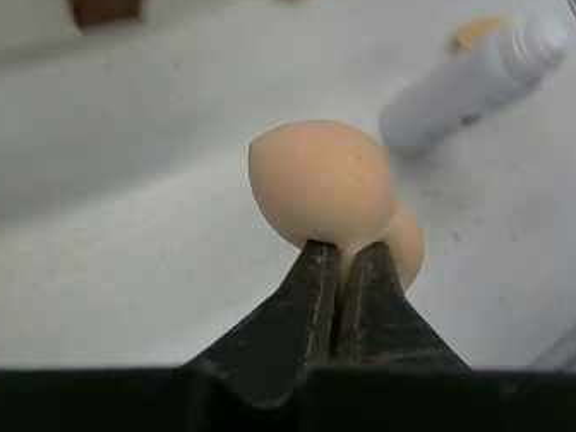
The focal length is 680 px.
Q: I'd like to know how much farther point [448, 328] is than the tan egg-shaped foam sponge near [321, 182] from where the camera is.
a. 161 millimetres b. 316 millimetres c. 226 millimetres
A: b
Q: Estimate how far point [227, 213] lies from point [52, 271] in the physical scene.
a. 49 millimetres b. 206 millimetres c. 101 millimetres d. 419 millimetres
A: c
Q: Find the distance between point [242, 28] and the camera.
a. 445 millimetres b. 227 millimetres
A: a
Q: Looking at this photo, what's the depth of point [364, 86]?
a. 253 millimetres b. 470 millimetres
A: b
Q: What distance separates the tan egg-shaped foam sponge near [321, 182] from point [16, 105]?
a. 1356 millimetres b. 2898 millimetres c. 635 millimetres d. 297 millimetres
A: d
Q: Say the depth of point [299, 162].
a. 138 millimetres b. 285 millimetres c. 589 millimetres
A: a
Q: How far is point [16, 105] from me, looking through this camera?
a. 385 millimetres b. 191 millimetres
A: a
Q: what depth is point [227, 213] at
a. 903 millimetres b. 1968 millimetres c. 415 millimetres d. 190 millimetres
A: c
